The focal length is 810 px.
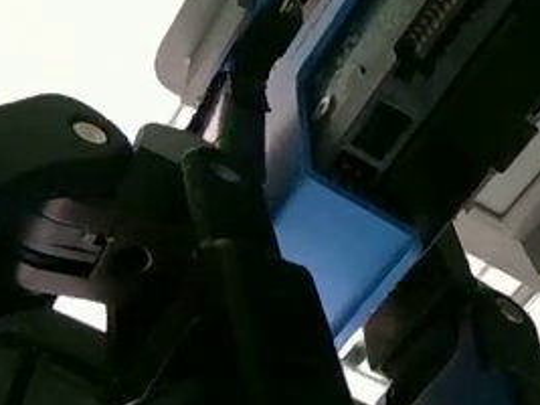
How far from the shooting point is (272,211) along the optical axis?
118 millimetres

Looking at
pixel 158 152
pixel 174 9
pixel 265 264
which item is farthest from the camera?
pixel 174 9

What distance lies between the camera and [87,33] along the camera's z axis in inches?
10.46

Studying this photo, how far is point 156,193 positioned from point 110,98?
176mm

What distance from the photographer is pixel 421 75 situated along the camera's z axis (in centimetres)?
10.9

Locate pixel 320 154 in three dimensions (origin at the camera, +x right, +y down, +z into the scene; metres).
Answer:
(0.007, -0.007, 0.118)

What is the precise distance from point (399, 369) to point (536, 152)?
6.51 inches

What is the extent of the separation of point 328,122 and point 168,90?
155mm

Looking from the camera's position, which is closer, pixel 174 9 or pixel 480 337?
pixel 480 337

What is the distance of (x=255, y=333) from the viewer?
0.082m

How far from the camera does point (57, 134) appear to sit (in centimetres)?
10.2

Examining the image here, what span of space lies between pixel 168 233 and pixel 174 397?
3.1 centimetres

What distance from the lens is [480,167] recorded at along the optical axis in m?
0.112

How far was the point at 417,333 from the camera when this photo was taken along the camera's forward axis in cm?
12.9

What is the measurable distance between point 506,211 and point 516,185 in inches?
0.41

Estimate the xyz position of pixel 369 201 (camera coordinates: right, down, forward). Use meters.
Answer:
(0.014, 0.000, 0.114)

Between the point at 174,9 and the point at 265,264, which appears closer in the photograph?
the point at 265,264

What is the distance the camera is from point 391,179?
0.114 m

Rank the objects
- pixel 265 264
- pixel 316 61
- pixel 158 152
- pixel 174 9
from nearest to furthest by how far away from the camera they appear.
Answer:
1. pixel 265 264
2. pixel 158 152
3. pixel 316 61
4. pixel 174 9

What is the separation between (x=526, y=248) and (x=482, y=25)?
20.4 cm

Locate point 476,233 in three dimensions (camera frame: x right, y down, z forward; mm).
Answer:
(75, 12, 294)

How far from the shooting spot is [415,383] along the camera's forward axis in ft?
0.407

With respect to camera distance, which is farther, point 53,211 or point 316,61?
point 316,61
